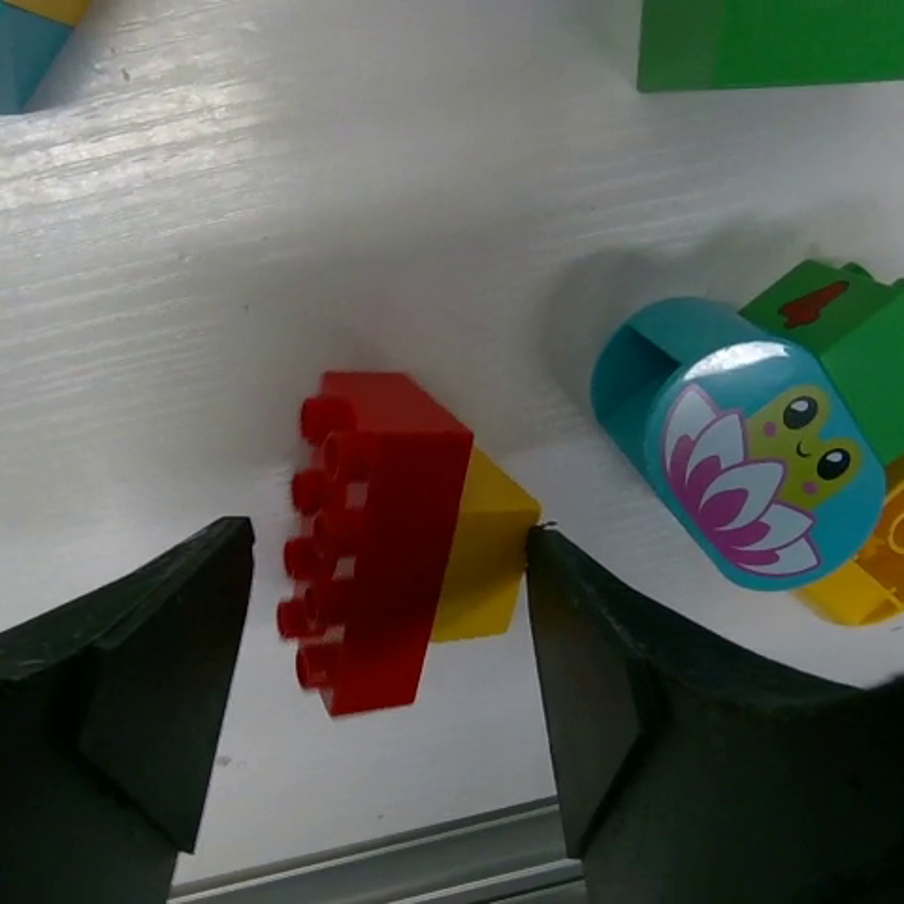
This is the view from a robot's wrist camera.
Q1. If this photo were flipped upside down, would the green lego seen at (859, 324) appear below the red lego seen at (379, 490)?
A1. yes

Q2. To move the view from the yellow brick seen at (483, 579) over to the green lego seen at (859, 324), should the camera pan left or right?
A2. right

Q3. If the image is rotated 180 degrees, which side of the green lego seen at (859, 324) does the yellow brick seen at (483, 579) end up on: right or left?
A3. right

